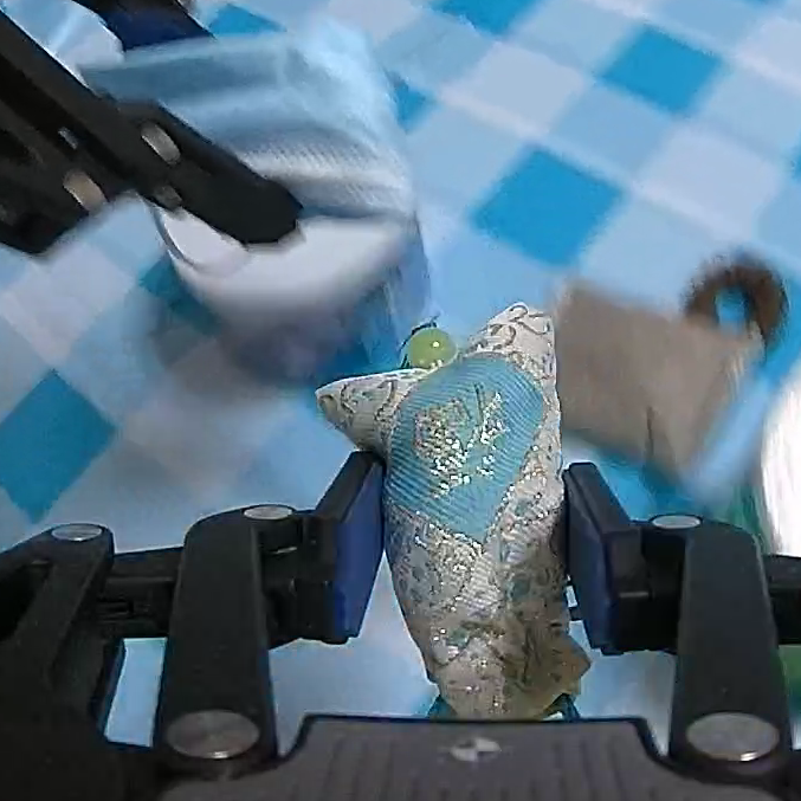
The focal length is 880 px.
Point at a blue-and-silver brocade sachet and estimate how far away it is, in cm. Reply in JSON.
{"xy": [462, 433], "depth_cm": 13.6}
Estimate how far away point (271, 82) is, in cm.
19.9
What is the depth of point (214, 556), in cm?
8.7
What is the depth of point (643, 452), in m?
0.325
